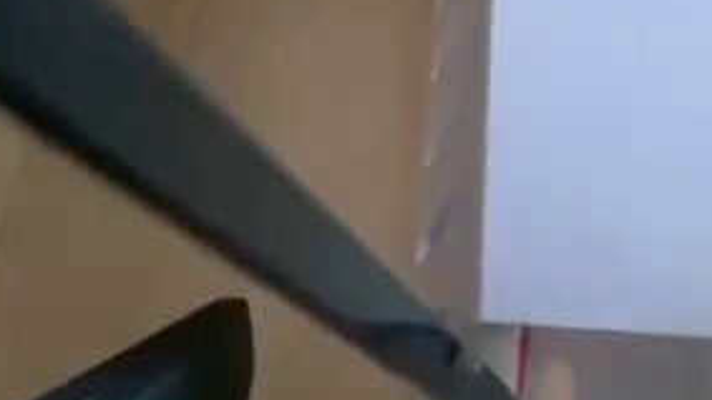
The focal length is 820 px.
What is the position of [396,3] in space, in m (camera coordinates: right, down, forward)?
(0.008, -0.039, 0.162)

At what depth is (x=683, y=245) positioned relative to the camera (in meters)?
0.08

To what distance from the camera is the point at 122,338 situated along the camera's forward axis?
14.8 centimetres

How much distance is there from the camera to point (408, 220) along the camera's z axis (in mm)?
153

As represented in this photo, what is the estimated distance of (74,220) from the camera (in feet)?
0.50

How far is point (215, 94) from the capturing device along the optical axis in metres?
0.16

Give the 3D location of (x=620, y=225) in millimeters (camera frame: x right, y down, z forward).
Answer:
(27, 3, 81)

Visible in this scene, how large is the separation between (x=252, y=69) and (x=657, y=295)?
3.96 inches

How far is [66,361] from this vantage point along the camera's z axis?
5.80 inches

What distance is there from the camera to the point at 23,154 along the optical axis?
156 mm

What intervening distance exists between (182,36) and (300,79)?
0.02 meters

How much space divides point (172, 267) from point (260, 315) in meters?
0.02

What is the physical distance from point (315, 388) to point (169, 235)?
0.127 feet

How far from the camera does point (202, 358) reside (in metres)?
0.09
